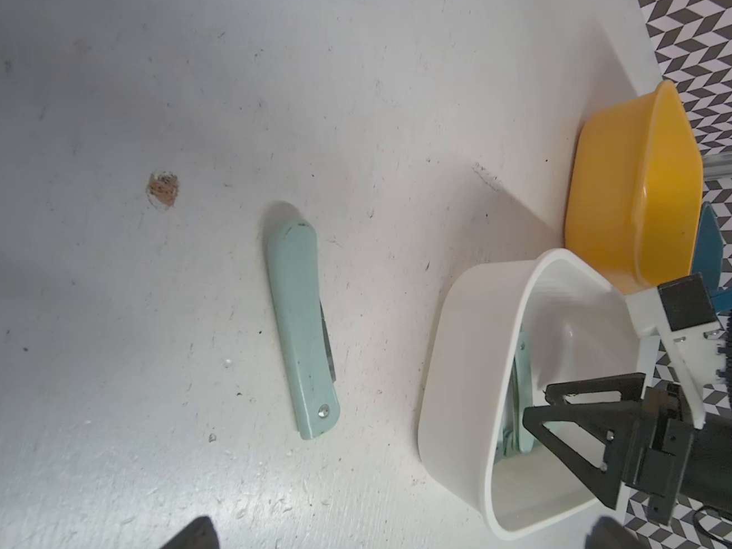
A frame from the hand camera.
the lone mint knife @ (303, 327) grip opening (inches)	1
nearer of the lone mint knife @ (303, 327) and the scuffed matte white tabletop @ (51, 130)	scuffed matte white tabletop
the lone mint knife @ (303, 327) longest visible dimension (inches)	4
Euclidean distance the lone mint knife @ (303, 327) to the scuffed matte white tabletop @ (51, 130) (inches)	4
